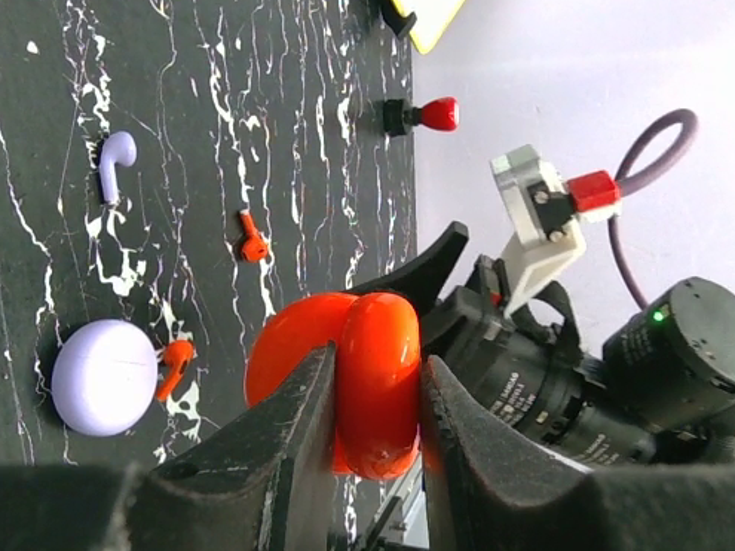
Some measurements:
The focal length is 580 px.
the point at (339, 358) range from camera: 140 millimeters
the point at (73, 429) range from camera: 239 millimeters
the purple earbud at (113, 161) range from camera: 261 millimeters
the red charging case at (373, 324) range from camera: 139 millimeters
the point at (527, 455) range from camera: 83 millimeters
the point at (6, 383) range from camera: 219 millimeters
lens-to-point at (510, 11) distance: 730 millimeters
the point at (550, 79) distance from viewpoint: 724 millimeters
